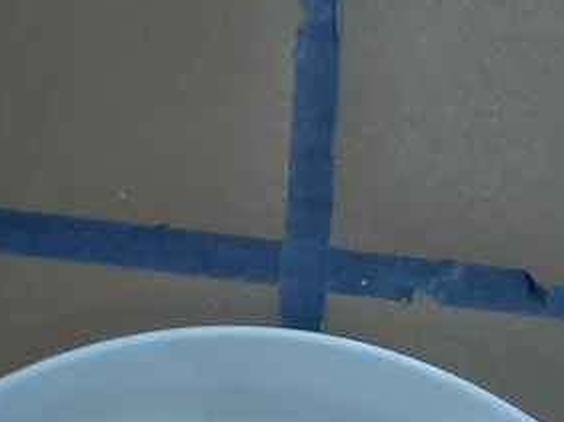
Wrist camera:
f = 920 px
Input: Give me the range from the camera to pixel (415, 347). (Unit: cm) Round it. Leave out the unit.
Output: 19
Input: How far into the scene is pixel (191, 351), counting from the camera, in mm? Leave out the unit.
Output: 169
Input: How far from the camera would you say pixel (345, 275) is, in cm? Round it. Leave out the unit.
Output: 20
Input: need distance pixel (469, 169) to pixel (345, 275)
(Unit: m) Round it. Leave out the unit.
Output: 0.04
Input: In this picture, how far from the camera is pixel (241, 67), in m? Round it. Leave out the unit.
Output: 0.21
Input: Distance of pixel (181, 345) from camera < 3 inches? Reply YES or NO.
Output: NO
